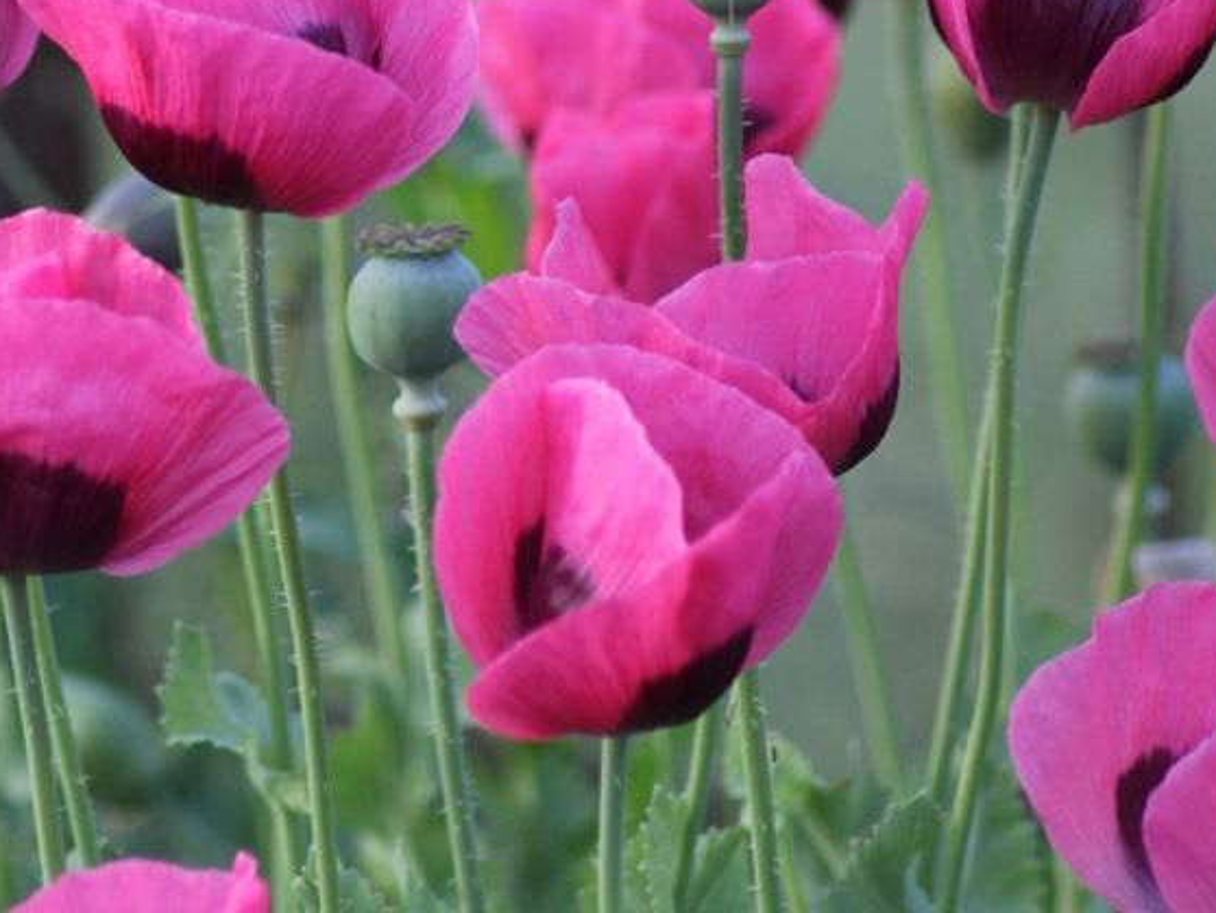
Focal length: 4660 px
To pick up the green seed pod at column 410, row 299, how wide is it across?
2.1 cm
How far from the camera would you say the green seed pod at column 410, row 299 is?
84.5 cm
